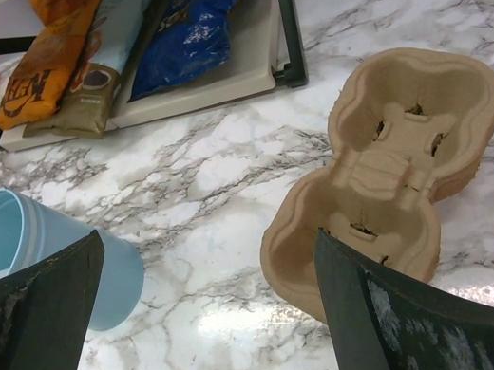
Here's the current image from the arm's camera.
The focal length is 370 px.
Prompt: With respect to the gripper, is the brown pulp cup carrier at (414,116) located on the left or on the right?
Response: Right

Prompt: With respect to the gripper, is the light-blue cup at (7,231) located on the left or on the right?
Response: Left

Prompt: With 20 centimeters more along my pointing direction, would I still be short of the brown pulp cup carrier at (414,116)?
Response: No

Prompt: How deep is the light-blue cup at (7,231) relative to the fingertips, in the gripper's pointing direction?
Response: 12.4 centimeters

